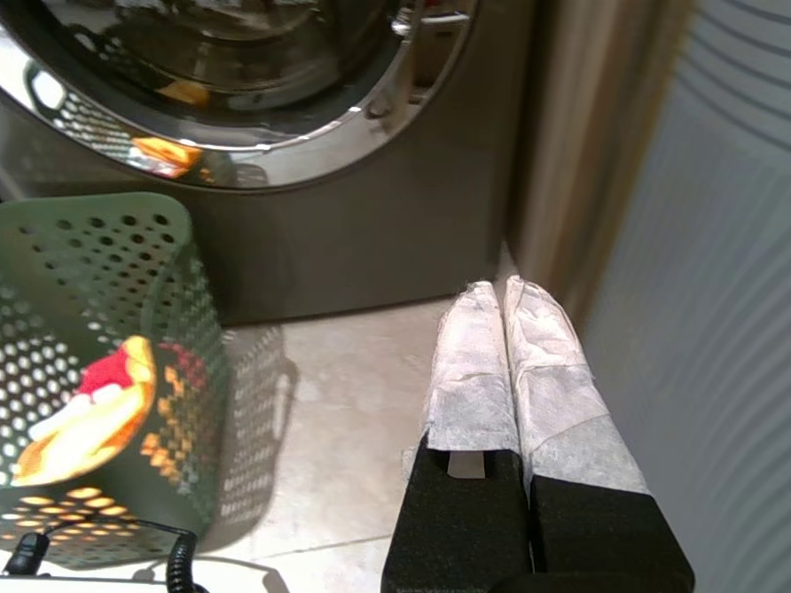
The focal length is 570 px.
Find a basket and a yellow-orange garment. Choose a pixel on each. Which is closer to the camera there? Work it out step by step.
Basket: pixel (58, 276), depth ≈ 78.3 cm
Yellow-orange garment: pixel (86, 435), depth ≈ 67.5 cm
Compare the depths: 67.5 < 78.3
Closer: yellow-orange garment
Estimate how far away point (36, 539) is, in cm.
56.0
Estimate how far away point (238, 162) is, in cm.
70.4
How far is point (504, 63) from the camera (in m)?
0.696
